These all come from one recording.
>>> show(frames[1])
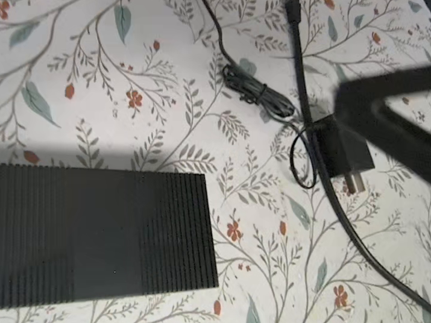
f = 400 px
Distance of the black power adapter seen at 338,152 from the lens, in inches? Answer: I'd estimate 14.6 in.
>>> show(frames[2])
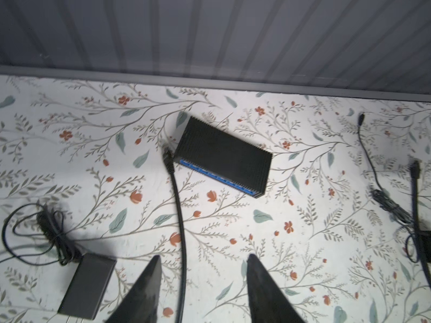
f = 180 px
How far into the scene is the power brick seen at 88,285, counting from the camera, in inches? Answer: Its depth is about 7.1 in.
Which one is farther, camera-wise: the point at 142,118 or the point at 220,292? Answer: That would be the point at 142,118.
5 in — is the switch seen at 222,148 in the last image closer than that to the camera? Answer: Nope
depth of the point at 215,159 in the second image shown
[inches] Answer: The depth is 10.3 in.
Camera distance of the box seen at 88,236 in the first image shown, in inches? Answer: 8.4 in.
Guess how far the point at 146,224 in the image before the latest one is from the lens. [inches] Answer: 9.3 in, roughly.
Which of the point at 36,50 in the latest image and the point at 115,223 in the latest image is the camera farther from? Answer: It would be the point at 36,50 in the latest image.
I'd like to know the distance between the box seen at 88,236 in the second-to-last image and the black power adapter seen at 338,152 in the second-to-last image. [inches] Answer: About 9.3 in apart.
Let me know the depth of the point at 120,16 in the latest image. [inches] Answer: About 9.5 in from the camera.
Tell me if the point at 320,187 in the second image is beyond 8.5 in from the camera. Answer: Yep
